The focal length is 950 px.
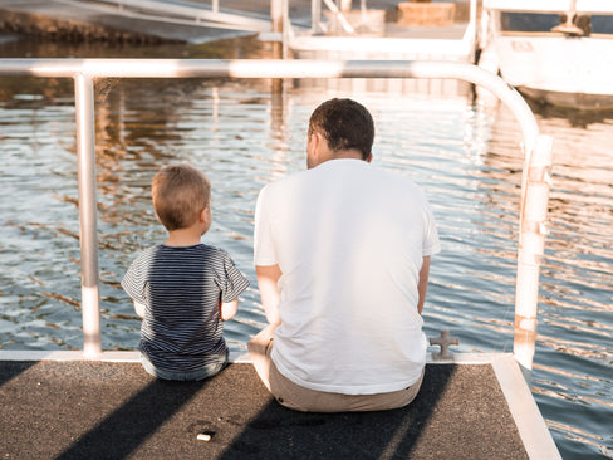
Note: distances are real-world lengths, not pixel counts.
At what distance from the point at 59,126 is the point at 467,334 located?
9.83 m

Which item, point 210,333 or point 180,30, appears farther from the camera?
point 180,30

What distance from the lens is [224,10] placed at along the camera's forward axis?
2854 centimetres

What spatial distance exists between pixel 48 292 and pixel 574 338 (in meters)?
4.17

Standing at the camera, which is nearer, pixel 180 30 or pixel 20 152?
pixel 20 152

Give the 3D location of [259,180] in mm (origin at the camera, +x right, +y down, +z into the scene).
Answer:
(-576, -607, 11608)

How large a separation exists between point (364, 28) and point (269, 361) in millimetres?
20873

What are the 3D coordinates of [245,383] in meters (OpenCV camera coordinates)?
(-0.22, 0.56, 3.48)

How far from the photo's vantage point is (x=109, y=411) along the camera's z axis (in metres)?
3.25

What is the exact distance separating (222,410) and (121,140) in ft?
37.3

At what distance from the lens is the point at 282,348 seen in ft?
10.4

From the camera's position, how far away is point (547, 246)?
29.7 ft

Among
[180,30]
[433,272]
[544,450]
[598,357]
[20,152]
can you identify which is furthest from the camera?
[180,30]

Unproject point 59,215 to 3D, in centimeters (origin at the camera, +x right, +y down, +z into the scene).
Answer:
(-257, -15, 990)

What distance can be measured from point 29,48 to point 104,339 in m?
19.5

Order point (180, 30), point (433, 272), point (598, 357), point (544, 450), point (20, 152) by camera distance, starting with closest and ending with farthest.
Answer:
point (544, 450) < point (598, 357) < point (433, 272) < point (20, 152) < point (180, 30)

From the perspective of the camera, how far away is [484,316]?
291 inches

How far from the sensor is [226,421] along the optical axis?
316 centimetres

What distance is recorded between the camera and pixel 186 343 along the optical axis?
347cm

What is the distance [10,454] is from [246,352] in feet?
3.67

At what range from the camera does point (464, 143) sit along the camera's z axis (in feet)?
46.7

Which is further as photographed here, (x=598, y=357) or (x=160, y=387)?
(x=598, y=357)

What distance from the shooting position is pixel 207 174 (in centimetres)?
1194
